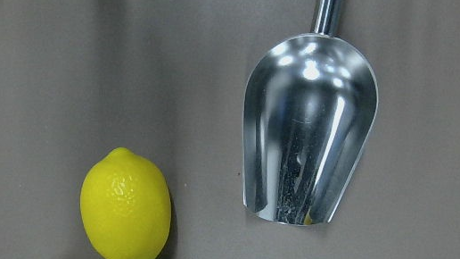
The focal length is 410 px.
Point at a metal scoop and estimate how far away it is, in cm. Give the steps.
Location: (310, 96)
Edges: (245, 96), (376, 96)
Apparent span = 376 - 245 = 131 px
Actual span ≈ 9.6 cm
Distance = focal length × actual span / apparent span = 410 × 9.6 / 131 = 30.0 cm
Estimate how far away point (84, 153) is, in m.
0.350
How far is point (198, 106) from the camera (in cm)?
34.5
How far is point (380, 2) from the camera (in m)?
0.334
